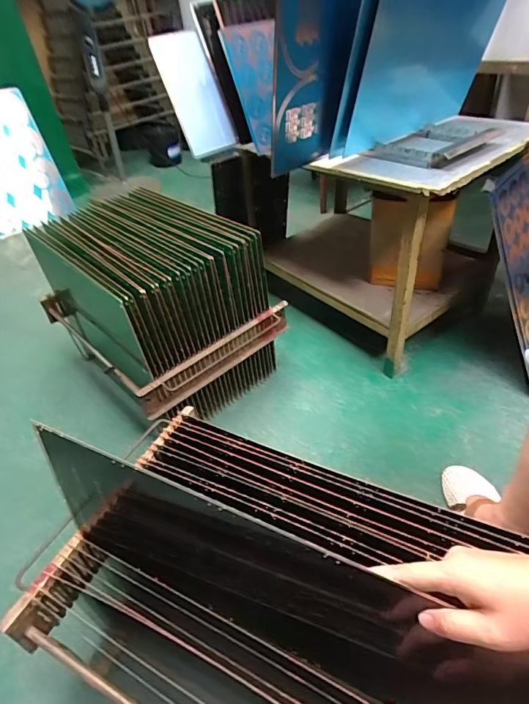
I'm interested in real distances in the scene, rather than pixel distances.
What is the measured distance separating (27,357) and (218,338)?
71.9 centimetres

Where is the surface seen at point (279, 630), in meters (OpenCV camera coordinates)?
(0.018, 0.329, 0.499)

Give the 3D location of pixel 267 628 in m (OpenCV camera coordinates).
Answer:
(0.003, 0.330, 0.505)

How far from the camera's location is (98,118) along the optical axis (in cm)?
194.7

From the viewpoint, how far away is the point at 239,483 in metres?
0.62

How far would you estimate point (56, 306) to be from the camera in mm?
1113

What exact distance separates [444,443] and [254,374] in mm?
462

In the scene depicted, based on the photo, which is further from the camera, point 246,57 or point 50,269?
point 50,269

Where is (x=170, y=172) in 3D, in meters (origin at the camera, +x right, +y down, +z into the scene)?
(-0.484, -0.925, 2.174)

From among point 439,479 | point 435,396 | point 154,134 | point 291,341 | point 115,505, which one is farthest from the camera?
point 154,134

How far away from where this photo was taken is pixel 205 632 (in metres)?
0.48

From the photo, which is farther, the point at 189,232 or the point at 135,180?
the point at 135,180

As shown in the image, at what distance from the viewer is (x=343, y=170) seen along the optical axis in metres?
0.82

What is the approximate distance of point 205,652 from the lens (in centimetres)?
46.8

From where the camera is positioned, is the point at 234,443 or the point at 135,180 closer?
the point at 234,443

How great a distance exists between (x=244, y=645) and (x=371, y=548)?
0.19 meters

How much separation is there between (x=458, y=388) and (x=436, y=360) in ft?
0.33

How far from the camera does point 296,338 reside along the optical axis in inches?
46.08

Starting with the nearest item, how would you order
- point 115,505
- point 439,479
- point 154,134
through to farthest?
point 115,505 < point 439,479 < point 154,134

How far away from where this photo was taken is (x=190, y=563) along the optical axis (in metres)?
0.54

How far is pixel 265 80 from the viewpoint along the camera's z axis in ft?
2.67

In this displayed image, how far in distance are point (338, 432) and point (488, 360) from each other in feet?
1.54

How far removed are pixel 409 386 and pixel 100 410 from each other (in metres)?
0.76
